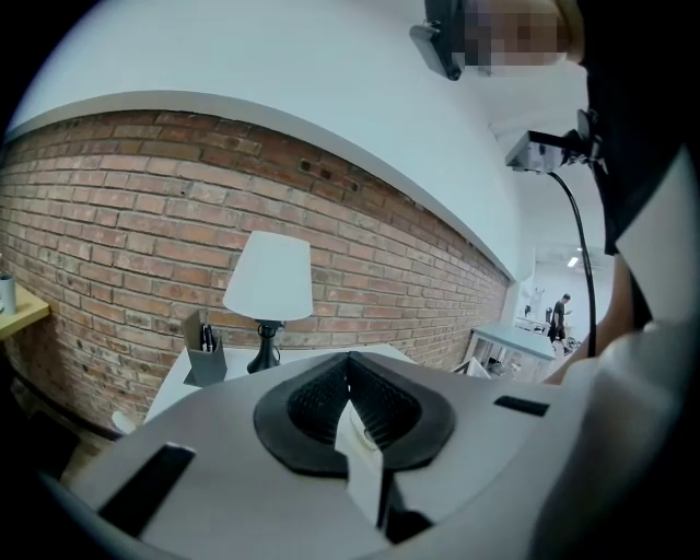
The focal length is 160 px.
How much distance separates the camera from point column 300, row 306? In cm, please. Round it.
34cm.
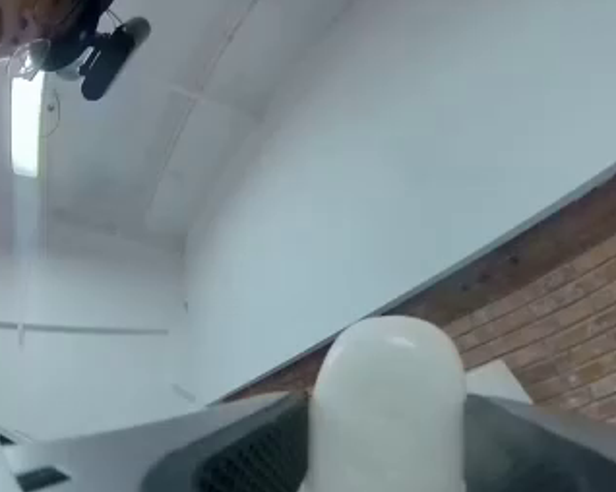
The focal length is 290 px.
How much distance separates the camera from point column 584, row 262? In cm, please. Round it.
58cm.
